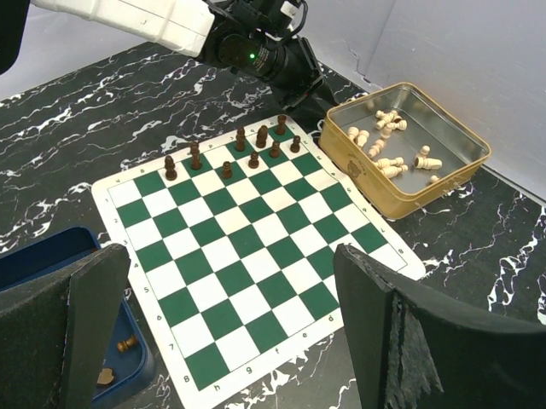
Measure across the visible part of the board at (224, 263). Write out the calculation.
Real span ≈ 33.0 cm
Opposite edges: (138, 301), (366, 202)
Span in pixels = √((366 - 138)² + (301 - 202)²) = 249 px
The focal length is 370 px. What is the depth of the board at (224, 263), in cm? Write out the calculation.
Distance = focal length · real span / span in pixels = 370 · 33.0 / 249 = 49.0 cm
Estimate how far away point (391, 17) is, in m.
0.595
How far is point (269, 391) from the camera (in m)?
0.381
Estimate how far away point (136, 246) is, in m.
0.467
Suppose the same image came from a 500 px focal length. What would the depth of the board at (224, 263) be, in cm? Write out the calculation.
Distance = focal length · real span / span in pixels = 500 · 33.0 / 249 = 66.3 cm
